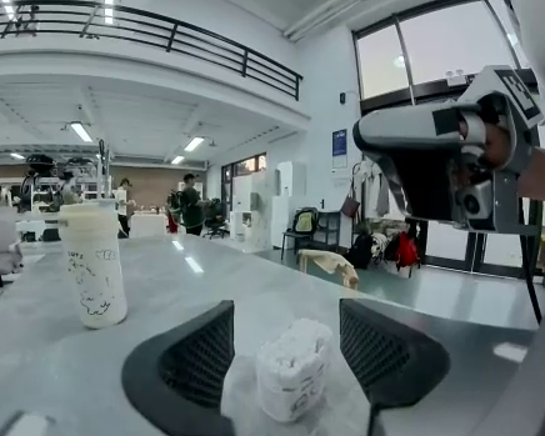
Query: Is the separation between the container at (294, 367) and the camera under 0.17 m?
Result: Yes.
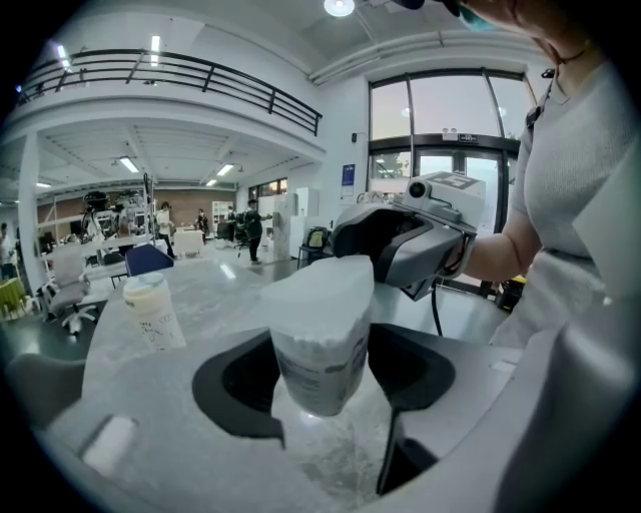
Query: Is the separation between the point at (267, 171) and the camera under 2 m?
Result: No.
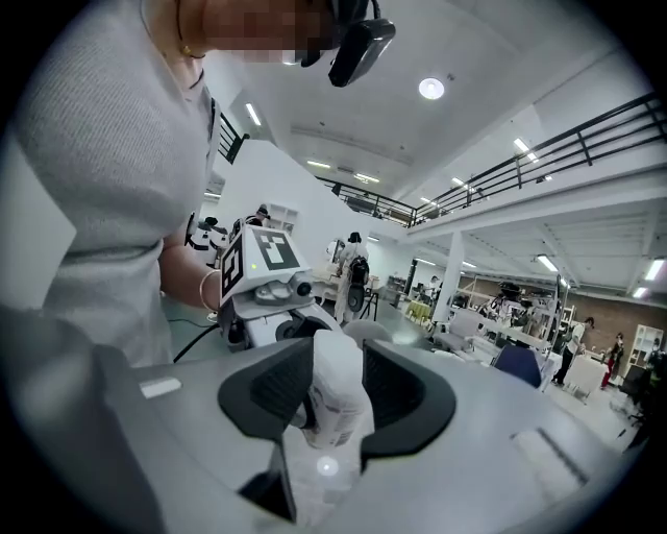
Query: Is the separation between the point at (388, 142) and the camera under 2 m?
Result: No.
